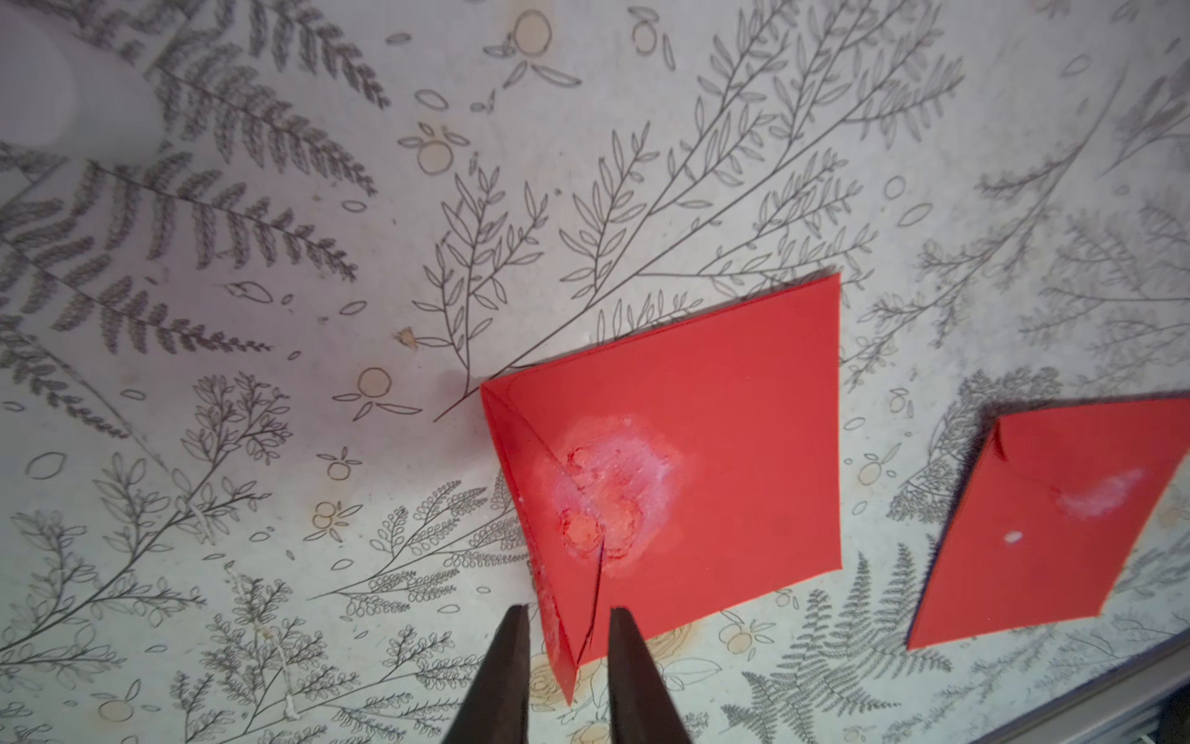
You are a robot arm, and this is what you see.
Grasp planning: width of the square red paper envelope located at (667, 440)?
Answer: 10.8 centimeters
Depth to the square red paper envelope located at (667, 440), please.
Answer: 12.9 centimeters
